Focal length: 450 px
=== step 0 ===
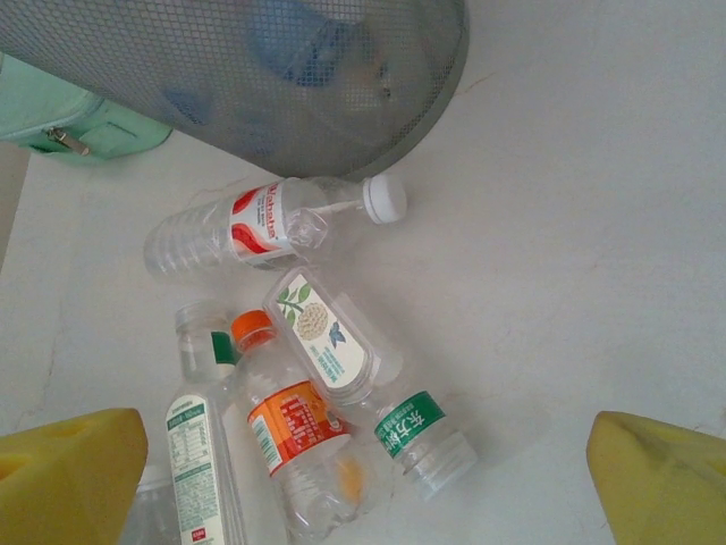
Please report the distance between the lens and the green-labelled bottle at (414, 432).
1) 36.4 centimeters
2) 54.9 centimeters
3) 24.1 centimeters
3) 24.1 centimeters

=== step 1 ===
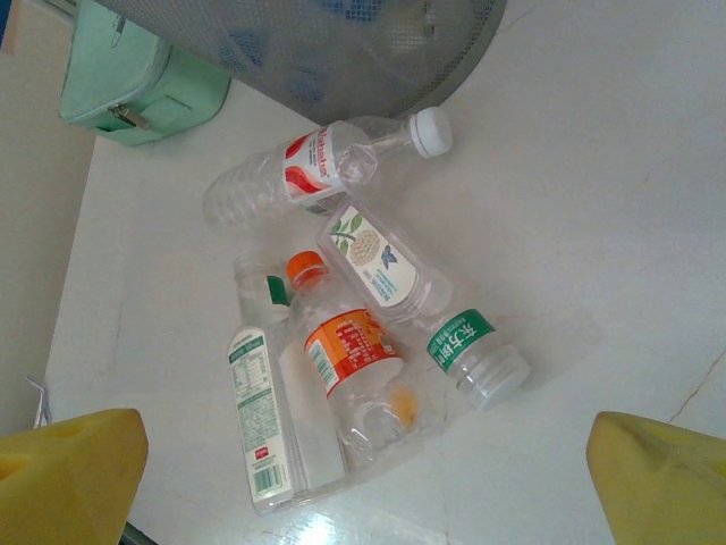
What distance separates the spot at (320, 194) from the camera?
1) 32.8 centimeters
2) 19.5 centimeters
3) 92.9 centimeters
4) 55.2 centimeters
1) 32.8 centimeters

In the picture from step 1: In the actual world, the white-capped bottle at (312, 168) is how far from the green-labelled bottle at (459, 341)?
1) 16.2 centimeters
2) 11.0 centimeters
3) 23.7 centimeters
1) 16.2 centimeters

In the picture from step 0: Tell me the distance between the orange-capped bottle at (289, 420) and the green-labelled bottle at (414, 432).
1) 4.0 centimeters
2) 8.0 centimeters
2) 8.0 centimeters

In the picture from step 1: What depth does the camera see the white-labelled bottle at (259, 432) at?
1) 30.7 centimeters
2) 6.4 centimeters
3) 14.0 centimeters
1) 30.7 centimeters

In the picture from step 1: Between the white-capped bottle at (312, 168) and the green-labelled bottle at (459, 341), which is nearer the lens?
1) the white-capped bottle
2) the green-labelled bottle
2) the green-labelled bottle

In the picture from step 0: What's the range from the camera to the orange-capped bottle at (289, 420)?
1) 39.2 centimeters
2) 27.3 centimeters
2) 27.3 centimeters

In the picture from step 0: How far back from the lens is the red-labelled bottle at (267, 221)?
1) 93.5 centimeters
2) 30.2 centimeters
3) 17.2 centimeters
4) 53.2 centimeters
2) 30.2 centimeters

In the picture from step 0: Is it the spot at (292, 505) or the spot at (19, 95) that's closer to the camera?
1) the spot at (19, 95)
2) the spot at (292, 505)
2) the spot at (292, 505)

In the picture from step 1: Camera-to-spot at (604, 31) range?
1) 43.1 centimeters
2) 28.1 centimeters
2) 28.1 centimeters

